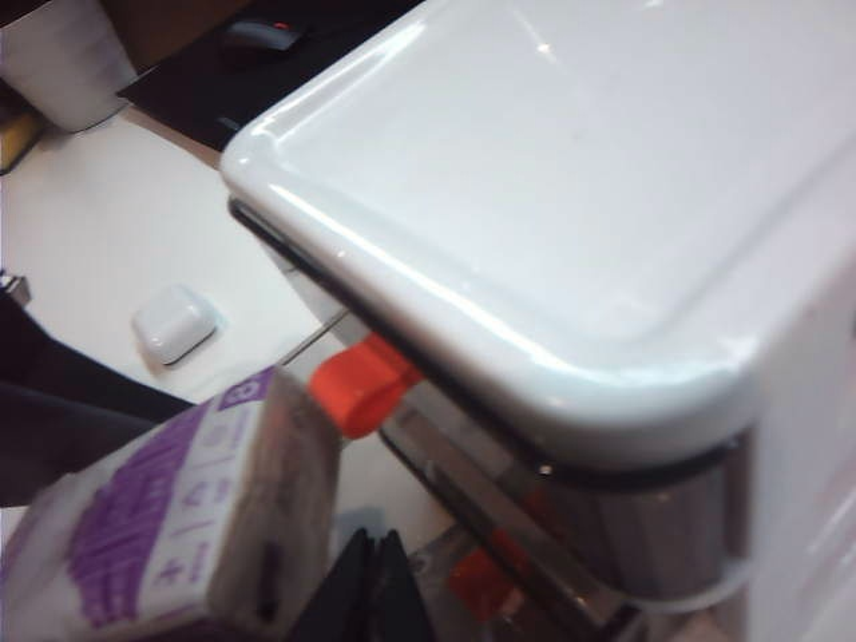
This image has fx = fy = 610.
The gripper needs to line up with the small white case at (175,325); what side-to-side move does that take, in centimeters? 15.1 centimeters left
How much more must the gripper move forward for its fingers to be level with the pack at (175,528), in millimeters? 7 millimeters
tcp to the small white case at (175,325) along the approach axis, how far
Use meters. 0.243 meters
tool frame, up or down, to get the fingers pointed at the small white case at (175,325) down
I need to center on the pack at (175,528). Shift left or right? left
